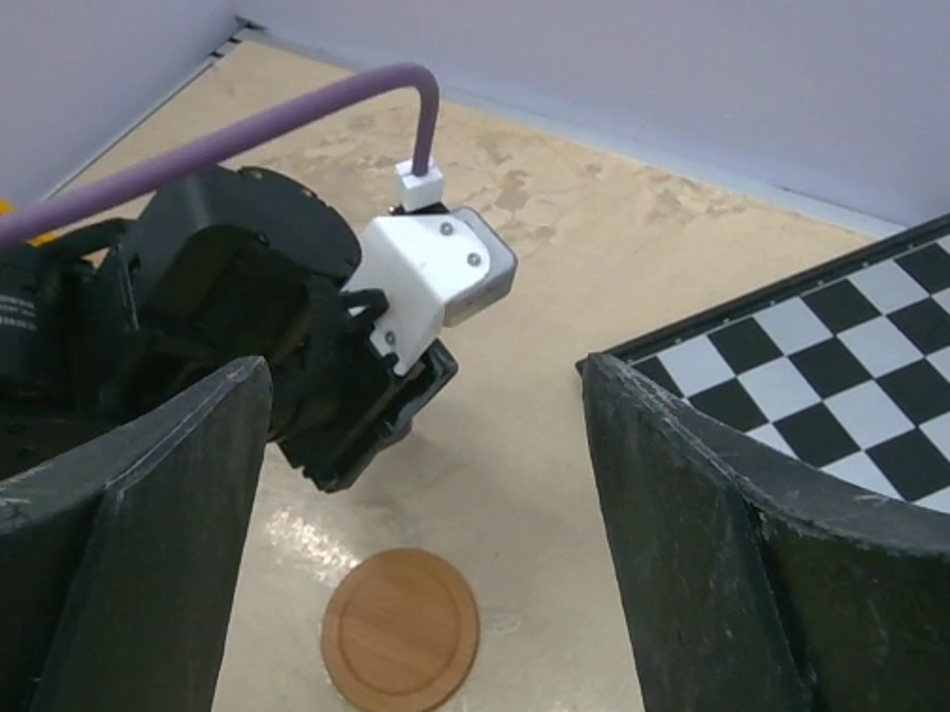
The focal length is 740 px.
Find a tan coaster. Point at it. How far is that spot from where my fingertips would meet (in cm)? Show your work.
Where the fingertips would meet: at (422, 371), depth ≈ 14.9 cm
Tan coaster: at (400, 624), depth ≈ 41.9 cm
Ahead = object depth − fingertip depth = 41.9 − 14.9 = 27.0 cm
Right of the fingertips ≈ -1.5 cm
Down from the fingertips ≈ 17.6 cm
Total distance = √(ahead² + right² + down²) = √(27.0² + (-1.5)² + 17.6²) = 32.3 cm
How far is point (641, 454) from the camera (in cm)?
10.9
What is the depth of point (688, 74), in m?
0.580
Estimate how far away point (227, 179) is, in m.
0.247
